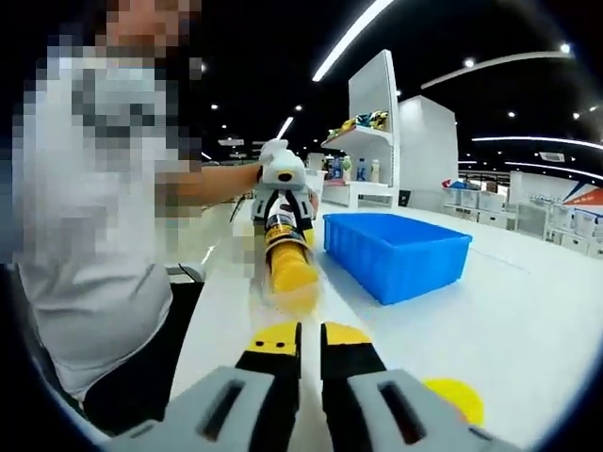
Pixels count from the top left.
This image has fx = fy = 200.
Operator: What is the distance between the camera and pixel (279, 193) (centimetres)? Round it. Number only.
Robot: 37
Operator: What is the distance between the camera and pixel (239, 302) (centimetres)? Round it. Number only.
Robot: 21
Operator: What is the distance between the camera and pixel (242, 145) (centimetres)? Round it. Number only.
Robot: 475
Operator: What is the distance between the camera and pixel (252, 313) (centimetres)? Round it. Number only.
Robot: 19
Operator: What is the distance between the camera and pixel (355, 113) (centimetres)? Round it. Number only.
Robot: 166
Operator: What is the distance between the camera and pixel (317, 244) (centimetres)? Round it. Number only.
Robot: 44
